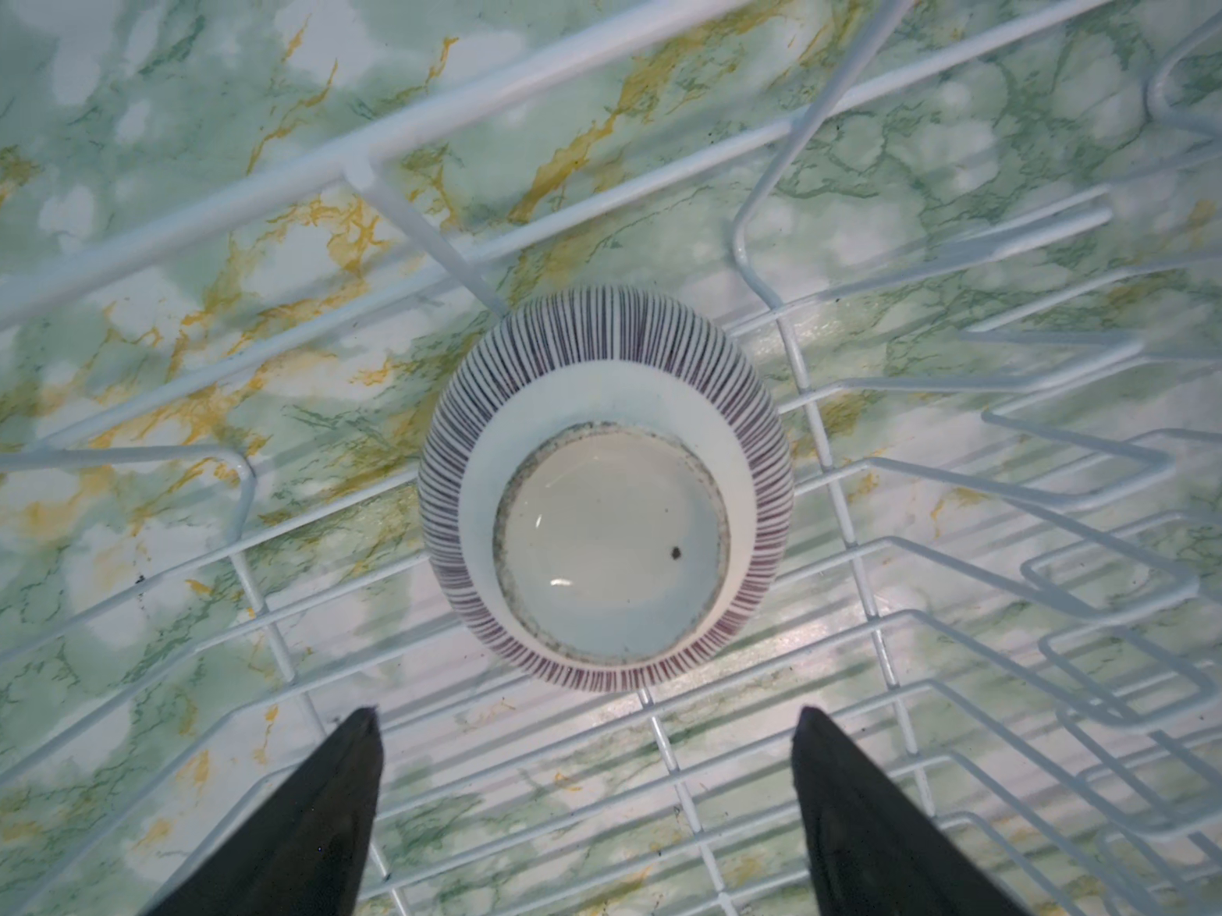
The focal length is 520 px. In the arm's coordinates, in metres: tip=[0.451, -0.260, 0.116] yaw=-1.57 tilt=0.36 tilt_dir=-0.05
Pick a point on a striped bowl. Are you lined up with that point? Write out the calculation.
Striped bowl: at (605, 494)
Where the gripper would land: (577, 677)
Error right in the image ≈ 0.006 m
Error up in the image ≈ 0.038 m
Image right, in the arm's axes = (cos(yaw), sin(yaw)) = (cos(-1.57), sin(-1.57)) = (0.001, -1.000)
Image up, in the arm's axes = (-sin(yaw), cos(yaw)) = (1.000, 0.001)
Move = error right × image right + error up × image up = 0.006 × (0.001, -1.000) + 0.038 × (1.000, 0.001) = (0.038, -0.006) m
New position = tip + move = (0.451, -0.260) + (0.038, -0.006) = (0.489, -0.266) m
Length of the move = √(0.038² + (-0.006)²) = 0.038 m
Lined up (within 0.02 m)? 0.038 ≥ 0.02, so no
